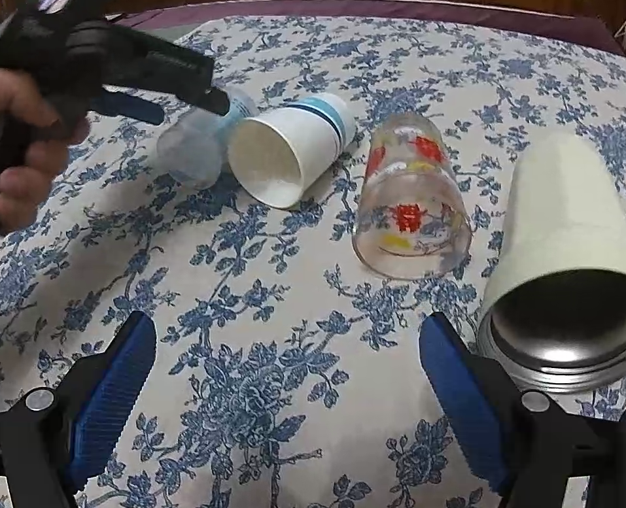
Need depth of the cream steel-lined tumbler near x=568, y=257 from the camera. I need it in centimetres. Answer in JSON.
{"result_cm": 13.0}

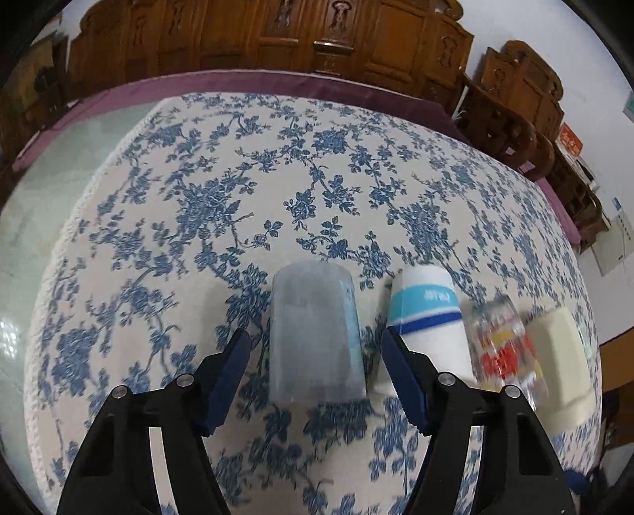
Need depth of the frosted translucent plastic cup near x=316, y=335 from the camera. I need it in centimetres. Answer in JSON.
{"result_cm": 12.5}

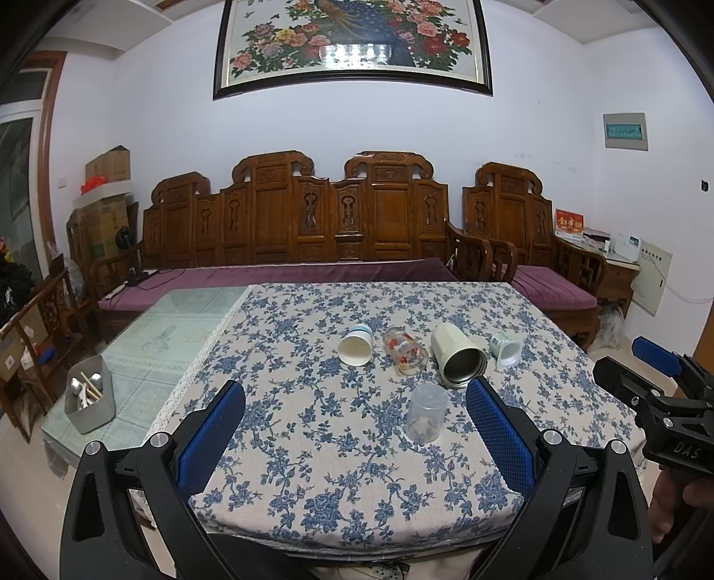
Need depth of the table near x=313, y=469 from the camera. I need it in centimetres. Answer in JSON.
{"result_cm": 34.0}

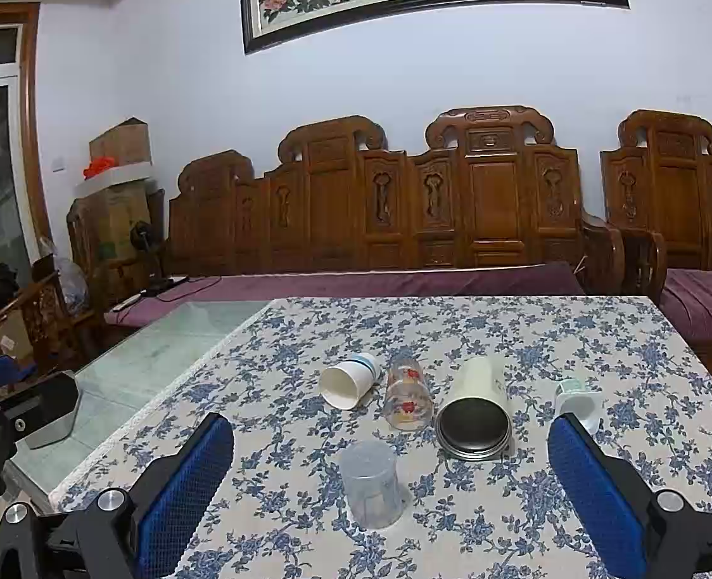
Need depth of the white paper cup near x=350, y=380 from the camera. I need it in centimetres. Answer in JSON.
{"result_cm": 55.5}

